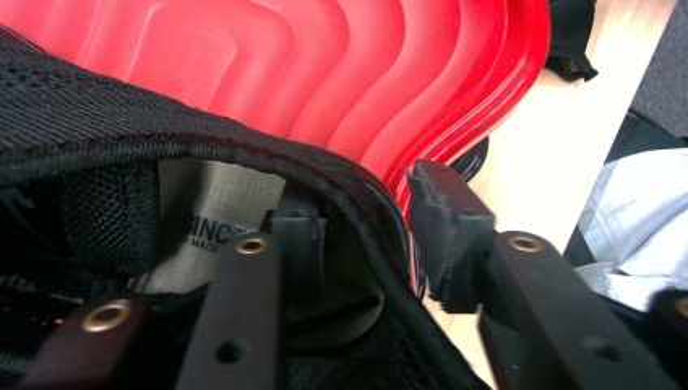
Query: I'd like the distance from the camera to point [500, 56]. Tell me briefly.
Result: 17.2 cm, roughly.
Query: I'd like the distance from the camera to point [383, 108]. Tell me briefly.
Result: 17.5 cm, roughly.
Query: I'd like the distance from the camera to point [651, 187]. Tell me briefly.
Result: 45.2 cm, roughly.
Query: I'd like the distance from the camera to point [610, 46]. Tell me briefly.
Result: 43.7 cm, roughly.
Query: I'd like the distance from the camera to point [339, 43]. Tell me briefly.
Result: 16.6 cm, roughly.
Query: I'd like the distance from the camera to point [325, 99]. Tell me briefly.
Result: 17.0 cm, roughly.
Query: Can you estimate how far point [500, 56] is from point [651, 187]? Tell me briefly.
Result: Straight line: 42.9 cm.
